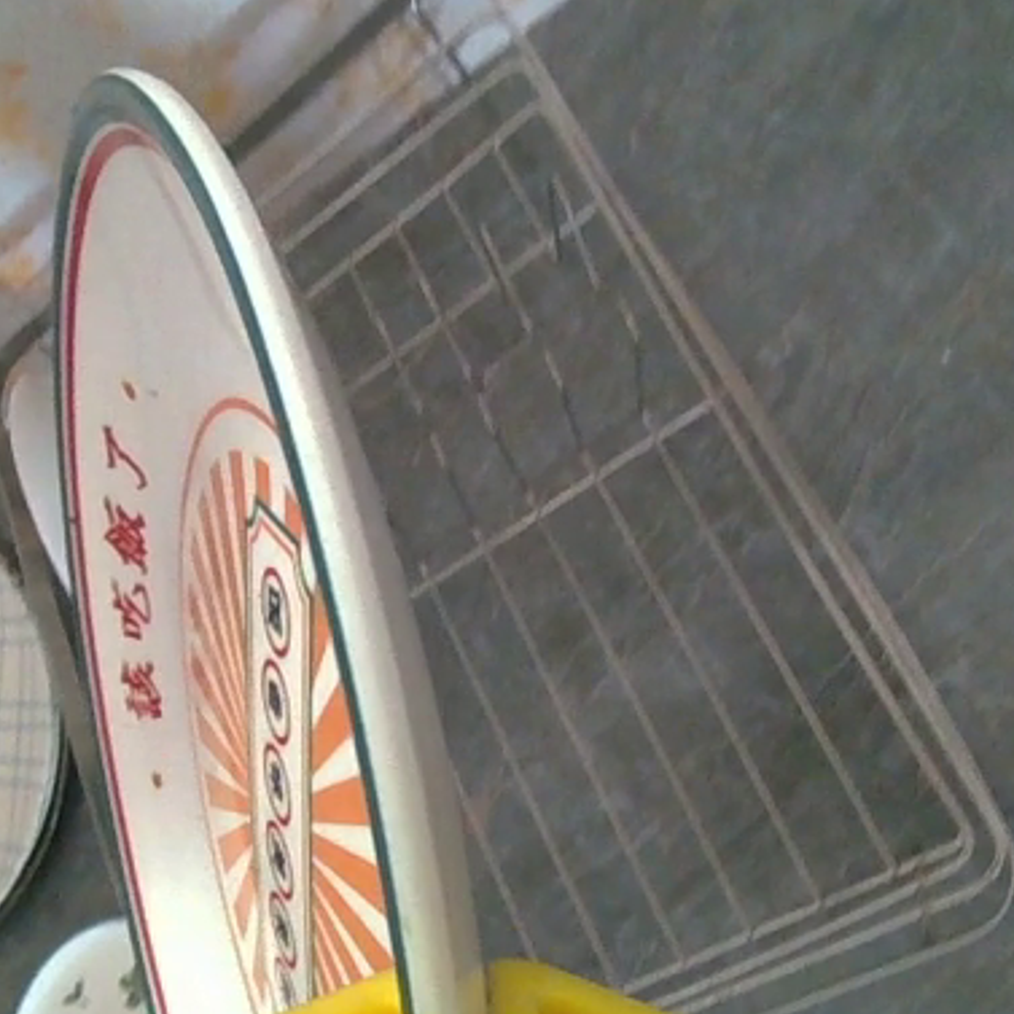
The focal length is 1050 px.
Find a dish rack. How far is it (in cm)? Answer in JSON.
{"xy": [735, 819], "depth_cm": 43.2}
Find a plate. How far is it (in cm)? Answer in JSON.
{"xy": [256, 671], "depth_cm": 15.4}
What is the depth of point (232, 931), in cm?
19.1
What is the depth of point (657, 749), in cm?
45.0
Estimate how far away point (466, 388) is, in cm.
51.1
